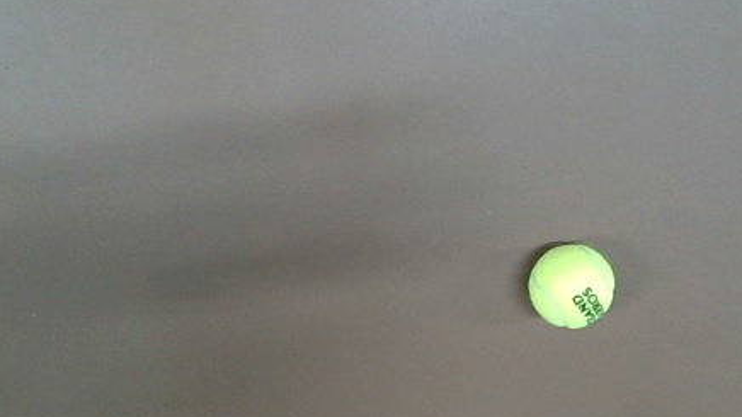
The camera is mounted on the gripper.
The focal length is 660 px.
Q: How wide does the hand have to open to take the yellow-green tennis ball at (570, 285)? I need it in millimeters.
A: Around 66 millimeters.
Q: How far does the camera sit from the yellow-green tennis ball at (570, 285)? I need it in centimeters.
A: Around 51.5 centimeters.
